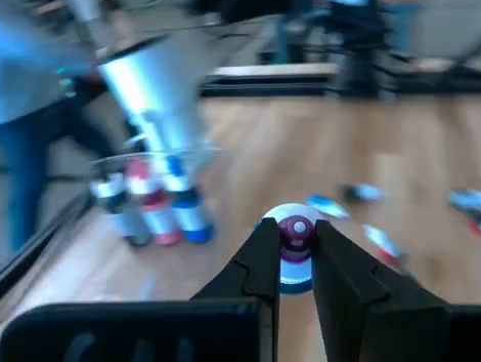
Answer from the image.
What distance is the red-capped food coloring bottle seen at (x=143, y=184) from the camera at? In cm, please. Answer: About 36 cm.
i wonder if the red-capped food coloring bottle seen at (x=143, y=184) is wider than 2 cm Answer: Yes.
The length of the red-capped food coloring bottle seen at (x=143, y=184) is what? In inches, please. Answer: About 4 in.
